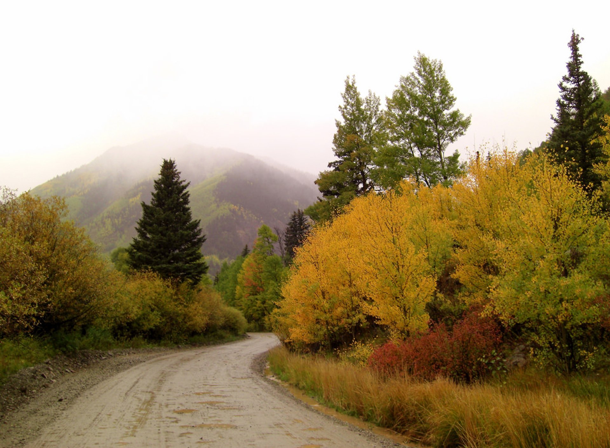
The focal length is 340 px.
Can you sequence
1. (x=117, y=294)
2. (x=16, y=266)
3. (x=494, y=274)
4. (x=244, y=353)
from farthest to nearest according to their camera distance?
(x=244, y=353) → (x=117, y=294) → (x=494, y=274) → (x=16, y=266)

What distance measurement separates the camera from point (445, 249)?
637 inches

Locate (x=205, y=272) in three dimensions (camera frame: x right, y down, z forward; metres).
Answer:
(-9.86, 4.81, 33.97)

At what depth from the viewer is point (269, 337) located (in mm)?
47844

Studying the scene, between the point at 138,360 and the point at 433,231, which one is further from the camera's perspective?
the point at 138,360

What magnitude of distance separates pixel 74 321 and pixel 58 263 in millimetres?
4098

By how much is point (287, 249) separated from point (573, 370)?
184 feet

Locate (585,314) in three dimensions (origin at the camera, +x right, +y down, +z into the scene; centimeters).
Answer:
(707, 227, 867)

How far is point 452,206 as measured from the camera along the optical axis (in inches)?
784

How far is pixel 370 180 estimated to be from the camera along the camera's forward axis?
31.8 meters

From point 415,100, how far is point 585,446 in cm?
2286

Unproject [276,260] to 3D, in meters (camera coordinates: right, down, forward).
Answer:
(-4.13, 5.24, 50.00)

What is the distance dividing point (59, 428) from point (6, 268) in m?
5.16

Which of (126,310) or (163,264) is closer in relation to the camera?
(126,310)

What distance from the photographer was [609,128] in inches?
704

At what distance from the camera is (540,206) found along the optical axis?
32.0 feet

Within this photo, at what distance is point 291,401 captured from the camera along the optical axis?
35.9ft

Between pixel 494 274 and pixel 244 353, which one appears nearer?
pixel 494 274

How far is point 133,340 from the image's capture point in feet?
87.0

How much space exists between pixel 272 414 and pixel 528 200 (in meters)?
10.0

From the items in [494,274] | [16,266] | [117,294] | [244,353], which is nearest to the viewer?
[16,266]

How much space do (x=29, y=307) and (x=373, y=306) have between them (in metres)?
12.7

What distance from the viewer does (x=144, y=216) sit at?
32281mm
